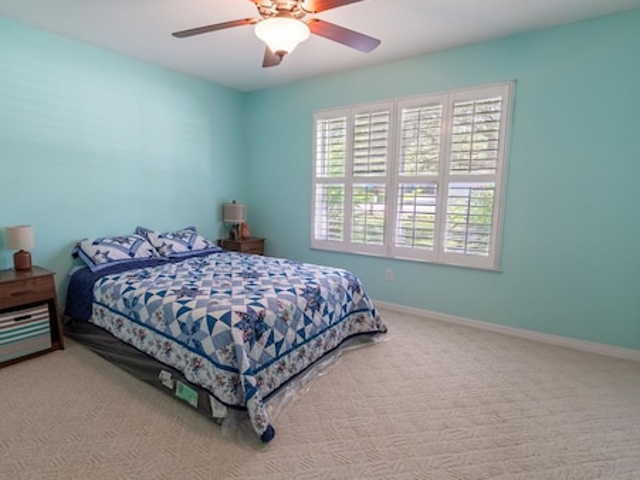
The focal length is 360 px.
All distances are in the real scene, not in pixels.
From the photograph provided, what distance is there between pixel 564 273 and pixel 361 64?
8.80 ft

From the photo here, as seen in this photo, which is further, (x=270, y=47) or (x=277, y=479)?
(x=270, y=47)

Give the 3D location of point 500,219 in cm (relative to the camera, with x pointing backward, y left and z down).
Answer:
(-338, -156, -19)

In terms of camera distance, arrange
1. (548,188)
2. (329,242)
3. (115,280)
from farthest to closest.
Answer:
(329,242) → (548,188) → (115,280)

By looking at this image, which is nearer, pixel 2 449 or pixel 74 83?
pixel 2 449

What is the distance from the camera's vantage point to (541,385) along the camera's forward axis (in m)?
2.58

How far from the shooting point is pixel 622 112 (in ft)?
9.56

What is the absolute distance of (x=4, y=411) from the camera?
1865mm

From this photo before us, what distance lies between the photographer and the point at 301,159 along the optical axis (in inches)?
170

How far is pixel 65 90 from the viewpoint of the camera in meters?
2.86

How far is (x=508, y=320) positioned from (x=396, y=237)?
1.23m

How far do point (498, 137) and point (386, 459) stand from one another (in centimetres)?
277

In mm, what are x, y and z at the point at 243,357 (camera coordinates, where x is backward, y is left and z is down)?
(-1849, 417, 618)

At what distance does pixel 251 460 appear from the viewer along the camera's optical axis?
1.70 metres

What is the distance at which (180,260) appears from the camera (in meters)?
3.39

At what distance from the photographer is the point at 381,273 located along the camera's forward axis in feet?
13.1

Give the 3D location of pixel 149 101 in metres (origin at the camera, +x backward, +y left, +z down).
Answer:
(-3.52, 1.80, -1.45)

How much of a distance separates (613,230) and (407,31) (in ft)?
7.32

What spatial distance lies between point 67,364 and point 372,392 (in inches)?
86.9

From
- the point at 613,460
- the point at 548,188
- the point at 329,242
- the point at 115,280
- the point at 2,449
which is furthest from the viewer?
the point at 329,242

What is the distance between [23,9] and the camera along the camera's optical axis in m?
2.35

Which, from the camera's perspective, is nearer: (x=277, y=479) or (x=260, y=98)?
(x=277, y=479)

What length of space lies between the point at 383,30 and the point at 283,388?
9.31ft
